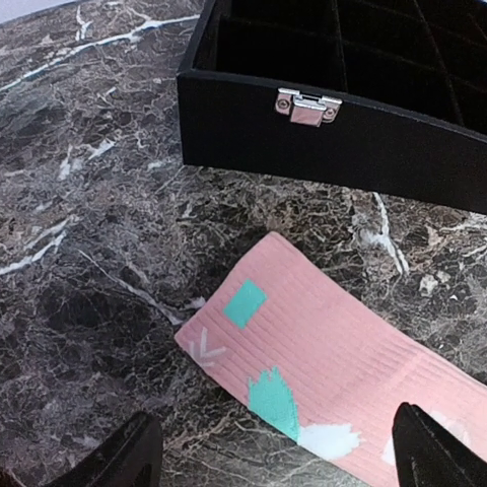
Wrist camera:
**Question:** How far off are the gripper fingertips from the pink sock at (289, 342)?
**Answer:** ~87 mm

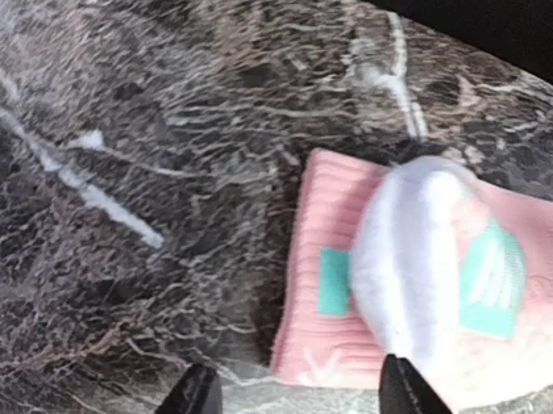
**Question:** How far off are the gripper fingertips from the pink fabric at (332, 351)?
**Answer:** ~56 mm

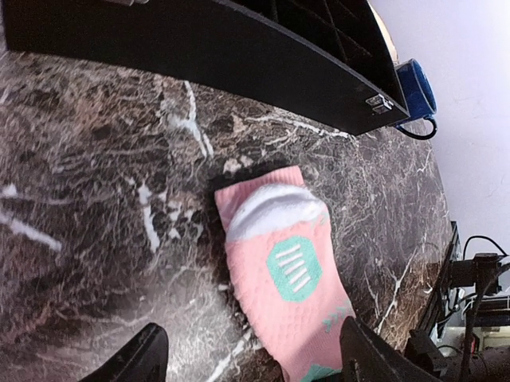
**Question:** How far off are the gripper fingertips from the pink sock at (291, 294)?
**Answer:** ~98 mm

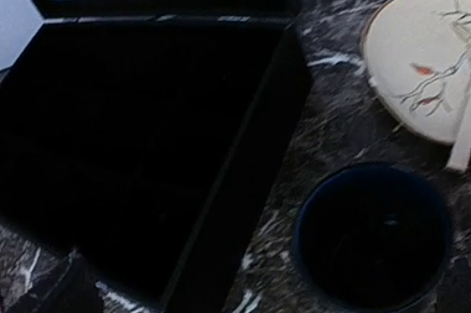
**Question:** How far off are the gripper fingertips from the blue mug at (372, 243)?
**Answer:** ~228 mm

